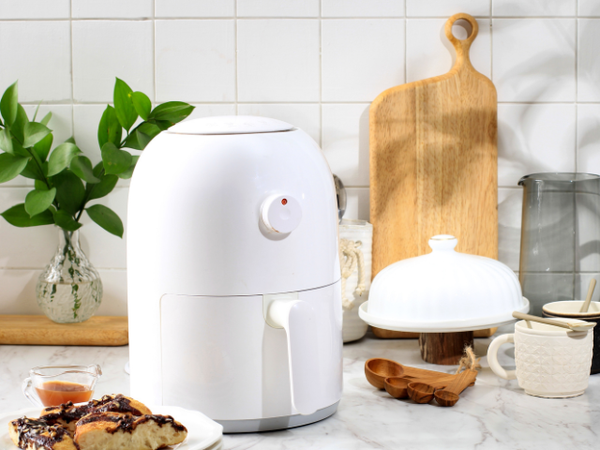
### what depth is the air fryer lid near [231, 126] at
0.933 m

### In terms of distance to the camera, which is greater: the glass pitcher near [560, 237] or the white plate near [439, 325]?
the glass pitcher

### So how far away from us is the wooden measuring spoon set near [417, 382] in this picture?
1.032 m

### Who's farther from the camera here, the white air fryer near [234, 274] or the white ceramic cloche near [443, 292]?
the white ceramic cloche

### Which has the larger depth value, the surface at [300, 184] or the surface at [501, 186]?
the surface at [501, 186]

